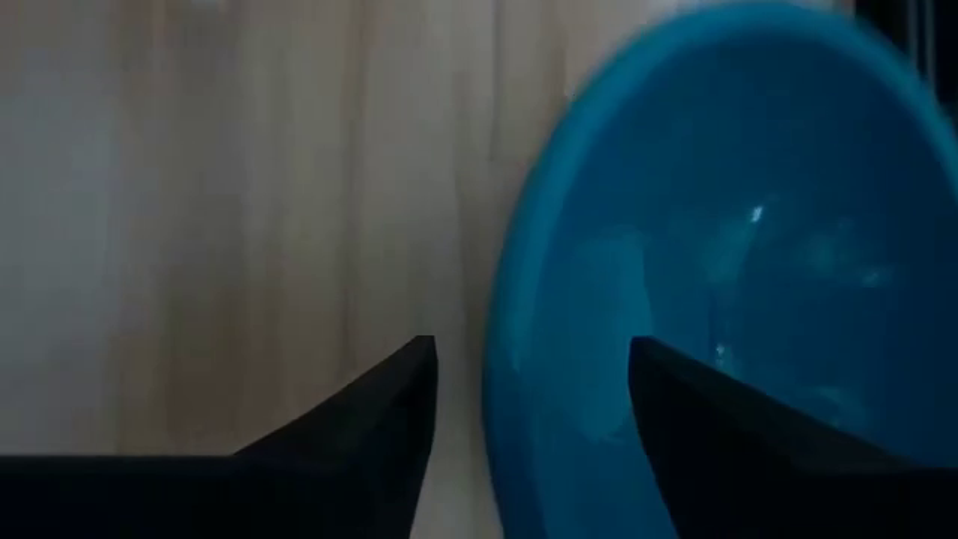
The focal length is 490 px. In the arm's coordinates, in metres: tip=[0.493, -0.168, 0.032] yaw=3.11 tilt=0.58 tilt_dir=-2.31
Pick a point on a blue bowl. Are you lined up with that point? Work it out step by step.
Blue bowl: at (737, 217)
Spot straight below the gripper: (469, 343)
Offset right in the picture ≈ 0.082 m
Offset up in the picture ≈ 0.039 m
Picture right, in the arm's axes = (cos(yaw), sin(yaw)) = (cos(3.11), sin(3.11)) = (-1.000, 0.032)
Picture up, in the arm's axes = (-sin(yaw), cos(yaw)) = (-0.032, -1.000)
Move = offset right · picture right + offset up · picture up = 0.082 · (-1.000, 0.032) + 0.039 · (-0.032, -1.000) = (-0.083, -0.036) m
New position = tip + move = (0.493, -0.168) + (-0.083, -0.036) = (0.410, -0.204) m
Distance to move = √((-0.083)² + (-0.036)²) = 0.090 m
Lined up (within 0.02 m)? 0.090 ≥ 0.02, so no
